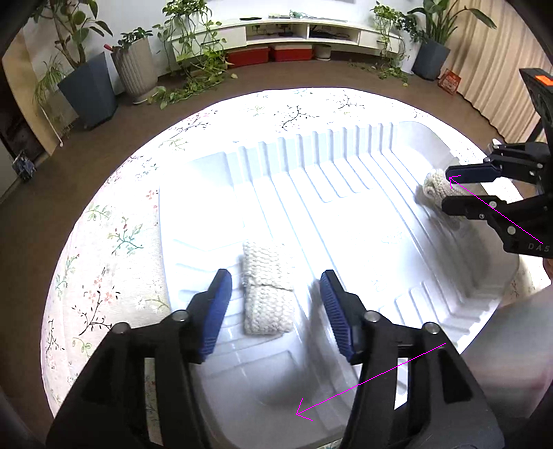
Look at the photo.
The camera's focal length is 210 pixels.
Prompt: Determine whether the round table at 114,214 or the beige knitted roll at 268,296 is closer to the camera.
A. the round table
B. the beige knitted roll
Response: B.

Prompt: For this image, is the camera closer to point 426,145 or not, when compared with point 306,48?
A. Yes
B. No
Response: A.

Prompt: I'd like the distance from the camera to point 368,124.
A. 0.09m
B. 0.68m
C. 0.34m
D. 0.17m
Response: D.

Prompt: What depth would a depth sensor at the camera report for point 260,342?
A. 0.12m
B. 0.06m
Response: A.

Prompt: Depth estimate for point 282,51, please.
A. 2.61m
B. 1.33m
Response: B.

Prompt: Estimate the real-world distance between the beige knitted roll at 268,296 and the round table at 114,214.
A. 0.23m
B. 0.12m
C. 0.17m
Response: C.

